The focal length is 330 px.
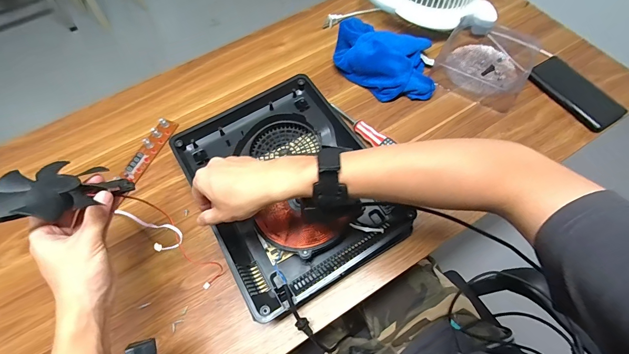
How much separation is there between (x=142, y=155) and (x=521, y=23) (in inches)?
37.67

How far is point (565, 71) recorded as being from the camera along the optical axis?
0.650 meters

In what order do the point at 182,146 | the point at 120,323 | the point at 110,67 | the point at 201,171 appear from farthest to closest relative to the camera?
1. the point at 110,67
2. the point at 182,146
3. the point at 120,323
4. the point at 201,171

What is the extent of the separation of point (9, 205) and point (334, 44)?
0.603m

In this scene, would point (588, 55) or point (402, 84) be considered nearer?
point (402, 84)

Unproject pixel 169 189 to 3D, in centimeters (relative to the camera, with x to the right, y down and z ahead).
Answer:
(-25.4, 2.2, 57.4)

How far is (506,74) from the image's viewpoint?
26.84 inches

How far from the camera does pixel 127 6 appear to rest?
2.053 meters

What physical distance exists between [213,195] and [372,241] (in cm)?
26.5

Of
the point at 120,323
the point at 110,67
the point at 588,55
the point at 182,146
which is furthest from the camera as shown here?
the point at 110,67

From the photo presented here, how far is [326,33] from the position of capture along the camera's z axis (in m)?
0.730

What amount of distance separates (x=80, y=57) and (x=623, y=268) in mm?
2624

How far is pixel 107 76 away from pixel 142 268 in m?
2.147

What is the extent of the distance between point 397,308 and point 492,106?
0.436m

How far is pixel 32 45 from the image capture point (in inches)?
76.54

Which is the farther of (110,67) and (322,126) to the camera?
(110,67)

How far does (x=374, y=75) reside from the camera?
2.095 feet

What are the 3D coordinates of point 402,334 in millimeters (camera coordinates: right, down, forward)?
(168, 299, 625)

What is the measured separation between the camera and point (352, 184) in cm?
32.7

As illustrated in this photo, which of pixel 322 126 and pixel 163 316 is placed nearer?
pixel 163 316

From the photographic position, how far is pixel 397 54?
2.082 feet

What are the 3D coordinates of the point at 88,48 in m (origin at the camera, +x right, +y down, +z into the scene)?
(-1.419, -0.806, 2.057)

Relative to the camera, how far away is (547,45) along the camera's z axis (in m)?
0.843
